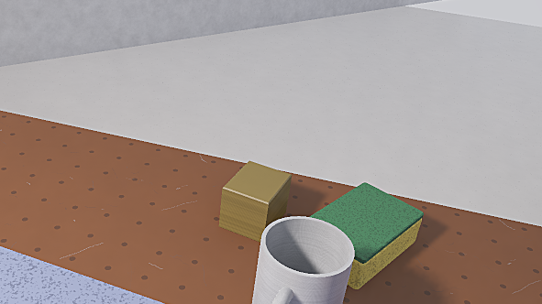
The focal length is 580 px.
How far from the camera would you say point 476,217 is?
25.99 inches

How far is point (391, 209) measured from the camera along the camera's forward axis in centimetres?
58.5

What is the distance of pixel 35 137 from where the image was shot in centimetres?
69.3

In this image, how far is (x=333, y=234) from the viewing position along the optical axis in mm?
444

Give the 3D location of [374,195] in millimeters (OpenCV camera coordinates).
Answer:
(107, 45, 603)

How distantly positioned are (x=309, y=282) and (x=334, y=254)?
6.0cm

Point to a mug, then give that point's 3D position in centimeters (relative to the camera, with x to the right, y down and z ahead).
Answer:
(300, 294), at (2.0, 9.9, 40.0)

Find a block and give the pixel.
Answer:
[254, 200]

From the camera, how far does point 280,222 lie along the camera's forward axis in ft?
1.445

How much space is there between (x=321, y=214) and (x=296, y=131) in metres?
1.994

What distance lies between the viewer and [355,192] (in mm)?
603

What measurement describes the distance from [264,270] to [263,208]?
144 millimetres

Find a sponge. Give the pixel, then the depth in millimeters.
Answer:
(372, 228), 553 millimeters

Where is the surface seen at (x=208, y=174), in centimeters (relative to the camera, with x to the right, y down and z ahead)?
(-7.3, 2.6, 66.9)

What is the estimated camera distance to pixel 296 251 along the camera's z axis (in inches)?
18.25

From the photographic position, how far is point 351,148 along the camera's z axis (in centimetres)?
247.1
